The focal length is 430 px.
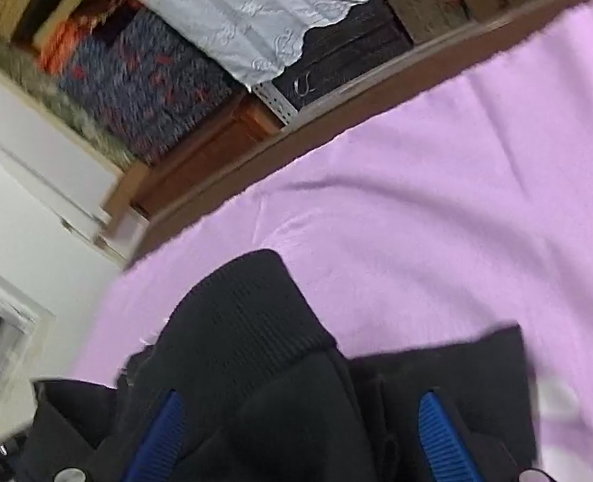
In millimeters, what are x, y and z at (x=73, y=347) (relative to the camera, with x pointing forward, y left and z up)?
(1187, 710, -319)

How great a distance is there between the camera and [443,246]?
0.224m

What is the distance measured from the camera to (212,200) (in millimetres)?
542

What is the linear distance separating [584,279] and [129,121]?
4.913 ft

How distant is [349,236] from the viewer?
0.292 meters

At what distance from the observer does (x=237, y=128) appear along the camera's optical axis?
46.43 inches

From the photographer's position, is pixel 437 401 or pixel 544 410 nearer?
pixel 437 401

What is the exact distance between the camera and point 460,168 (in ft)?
0.834

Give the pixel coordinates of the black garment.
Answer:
[251, 320]

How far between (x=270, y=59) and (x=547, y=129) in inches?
33.39

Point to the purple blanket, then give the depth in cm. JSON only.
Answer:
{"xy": [549, 181], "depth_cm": 20.1}

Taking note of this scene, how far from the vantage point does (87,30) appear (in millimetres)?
1188

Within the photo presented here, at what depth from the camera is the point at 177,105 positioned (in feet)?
4.308

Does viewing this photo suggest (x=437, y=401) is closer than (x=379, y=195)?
Yes

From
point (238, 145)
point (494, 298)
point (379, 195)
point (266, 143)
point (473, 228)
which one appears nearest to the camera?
point (494, 298)

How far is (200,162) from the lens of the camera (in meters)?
1.284

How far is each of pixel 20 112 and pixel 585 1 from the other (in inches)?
60.33

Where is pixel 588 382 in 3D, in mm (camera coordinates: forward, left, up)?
(127, -111, -50)

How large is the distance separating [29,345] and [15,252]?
0.963 ft
